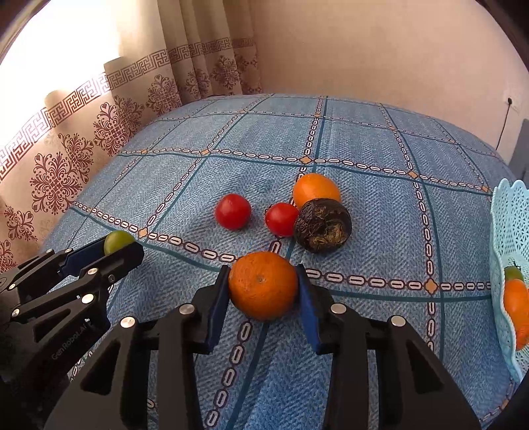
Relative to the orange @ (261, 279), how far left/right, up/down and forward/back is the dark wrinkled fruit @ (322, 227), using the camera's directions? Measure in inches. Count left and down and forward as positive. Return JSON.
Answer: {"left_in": -1.5, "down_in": -1.0, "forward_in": 1.0}
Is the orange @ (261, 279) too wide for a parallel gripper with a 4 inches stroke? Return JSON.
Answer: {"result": false}
